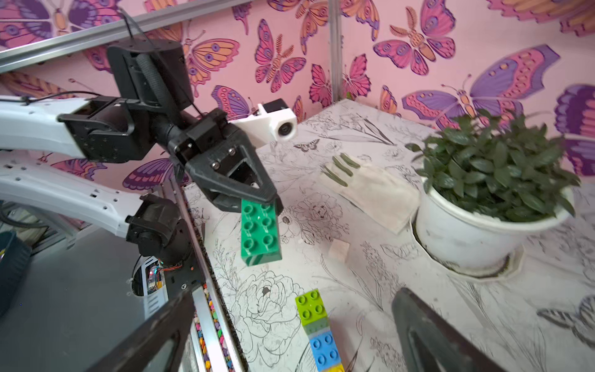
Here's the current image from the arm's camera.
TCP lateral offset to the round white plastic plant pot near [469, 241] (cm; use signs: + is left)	-25.3
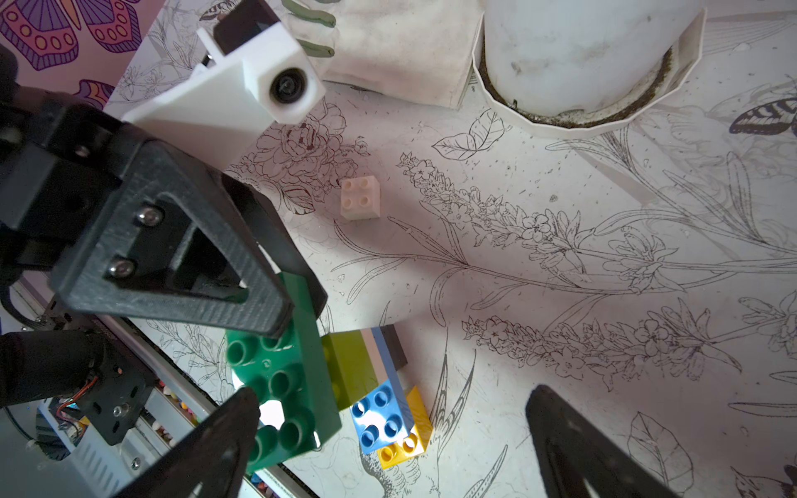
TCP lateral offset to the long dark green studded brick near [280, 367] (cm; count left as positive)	4.3
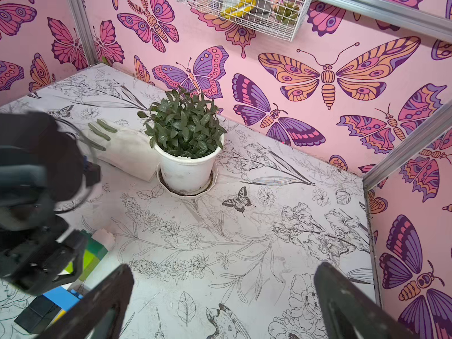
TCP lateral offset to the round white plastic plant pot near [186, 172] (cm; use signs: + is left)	8.7
